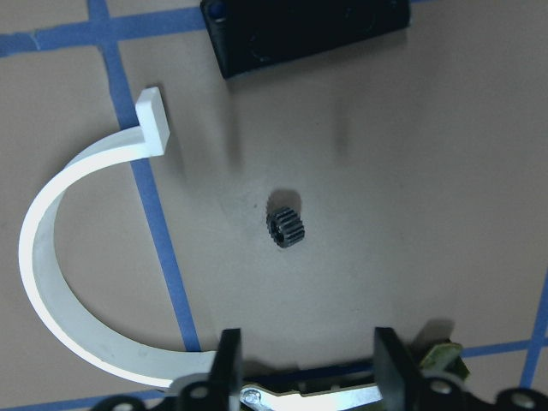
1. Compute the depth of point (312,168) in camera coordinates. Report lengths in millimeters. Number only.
217
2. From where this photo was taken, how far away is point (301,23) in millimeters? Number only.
176
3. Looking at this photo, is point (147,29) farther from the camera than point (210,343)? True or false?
False
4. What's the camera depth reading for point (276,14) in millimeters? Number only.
173
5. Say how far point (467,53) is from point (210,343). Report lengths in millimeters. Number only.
230
